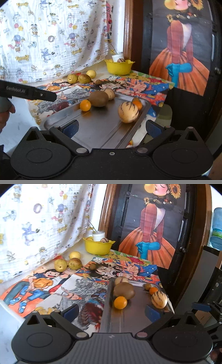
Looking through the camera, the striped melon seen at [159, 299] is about 0.271 m away.
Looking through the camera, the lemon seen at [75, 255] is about 0.483 m away.
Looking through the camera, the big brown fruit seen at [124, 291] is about 0.288 m away.
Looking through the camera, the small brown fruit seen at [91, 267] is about 0.447 m away.
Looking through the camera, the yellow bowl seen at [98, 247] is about 0.601 m away.
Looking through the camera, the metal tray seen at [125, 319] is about 0.238 m away.
